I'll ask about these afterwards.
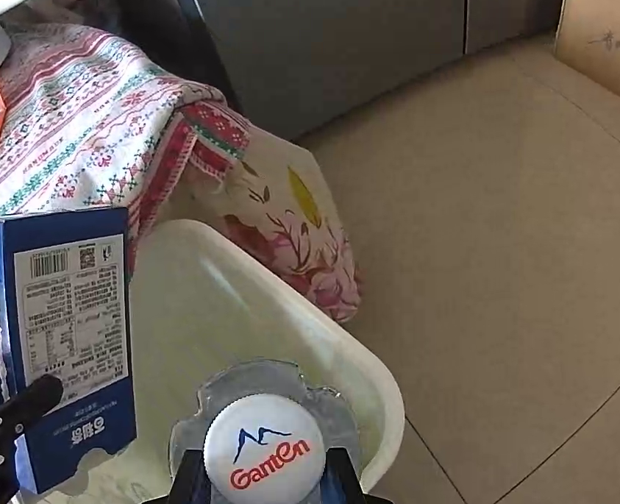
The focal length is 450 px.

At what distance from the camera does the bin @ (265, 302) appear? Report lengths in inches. about 10.7 inches
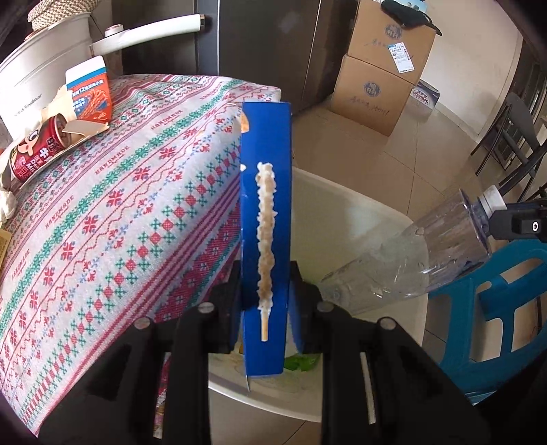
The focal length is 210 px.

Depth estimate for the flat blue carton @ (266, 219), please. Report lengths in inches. about 3.7 inches
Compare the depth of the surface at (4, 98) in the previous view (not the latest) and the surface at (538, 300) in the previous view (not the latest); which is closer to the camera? the surface at (4, 98) in the previous view (not the latest)
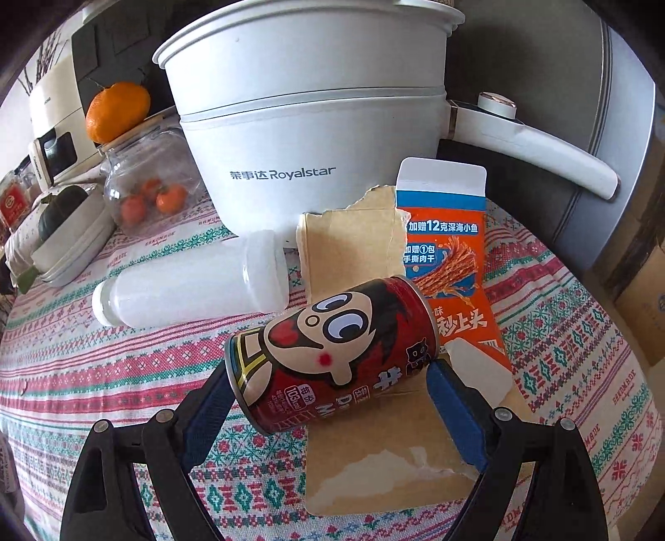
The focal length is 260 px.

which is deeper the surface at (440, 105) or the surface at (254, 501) the surface at (440, 105)
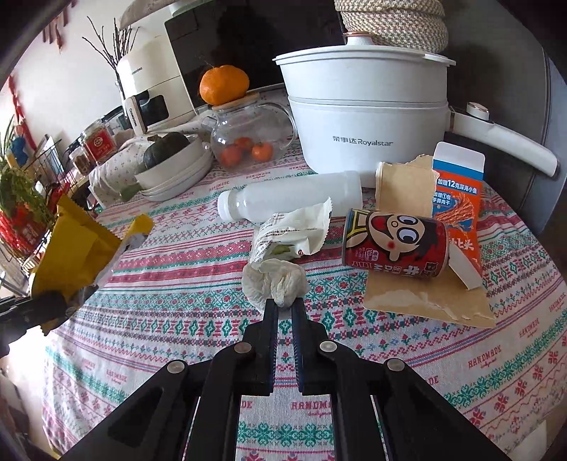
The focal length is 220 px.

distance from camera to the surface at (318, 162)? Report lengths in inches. about 10.2 inches
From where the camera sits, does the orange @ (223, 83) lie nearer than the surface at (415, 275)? no
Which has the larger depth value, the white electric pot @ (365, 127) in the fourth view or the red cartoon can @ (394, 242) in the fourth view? the white electric pot
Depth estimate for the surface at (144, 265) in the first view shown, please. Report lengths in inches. about 11.8 inches
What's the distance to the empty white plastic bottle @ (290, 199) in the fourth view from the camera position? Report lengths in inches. about 8.7 inches
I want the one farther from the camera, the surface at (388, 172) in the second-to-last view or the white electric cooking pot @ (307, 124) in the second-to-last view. the surface at (388, 172) in the second-to-last view
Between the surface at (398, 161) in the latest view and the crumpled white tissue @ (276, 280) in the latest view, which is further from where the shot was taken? the surface at (398, 161) in the latest view
